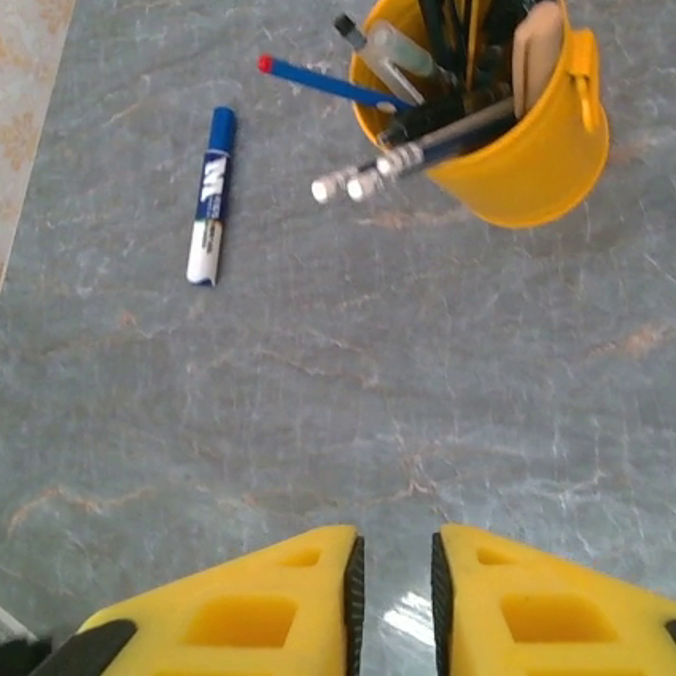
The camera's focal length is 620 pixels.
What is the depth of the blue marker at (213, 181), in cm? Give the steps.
True size ≈ 12.8 cm
Endpoints: (201, 283), (223, 106)
Size in pixels = √((223 - 201)² + (283 - 106)²) = 178 px
Depth = focal length · true size / size in pixels = 620 · 12.8 / 178 = 44.6 cm
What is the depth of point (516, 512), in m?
0.338
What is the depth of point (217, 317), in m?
0.446
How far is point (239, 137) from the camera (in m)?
0.453
